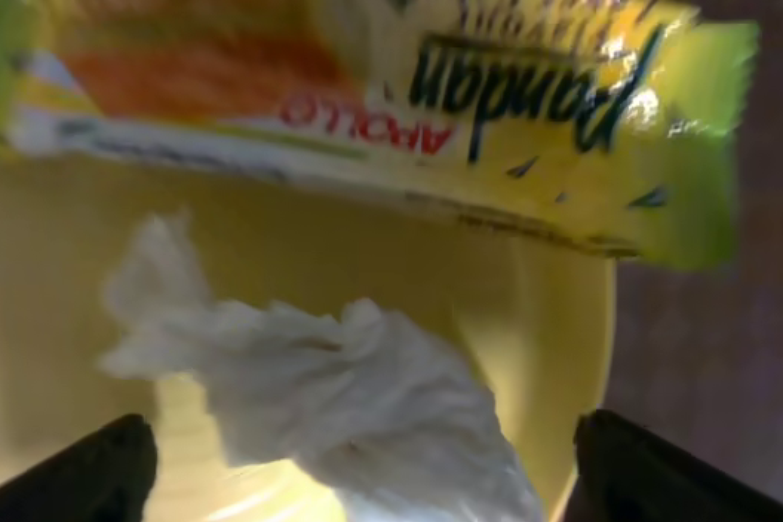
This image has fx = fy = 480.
Tell me if the gripper is on the right or left side of the plate at x=18, y=297 as shown in the photo.
[A] right
[B] left
-> [A]
With the green-and-yellow wrapper at x=359, y=103 as the fixed target, is the crumpled white paper at x=328, y=389 moved down or up in the image?
[A] up
[B] down
-> [A]
Where the crumpled white paper at x=328, y=389 is the reference, is the plate at x=18, y=297 right or left of it in the photo?
[A] right
[B] left
-> [B]
If the green-and-yellow wrapper at x=359, y=103 were picked up and set down at the plate at x=18, y=297, which way would it have moved across the image: left or right?
[A] right
[B] left
-> [B]
If the crumpled white paper at x=328, y=389 is your reference, is the plate at x=18, y=297 up or down in this image?
[A] up
[B] down
-> [A]
